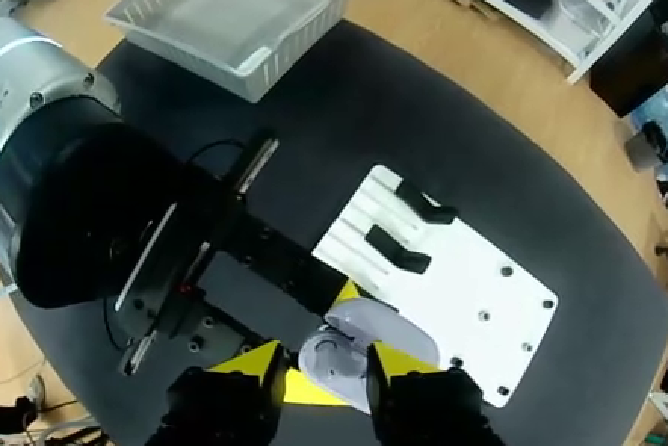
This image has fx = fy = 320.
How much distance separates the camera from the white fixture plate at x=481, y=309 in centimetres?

The camera is 33.2cm from the white fixture plate at x=481, y=309.

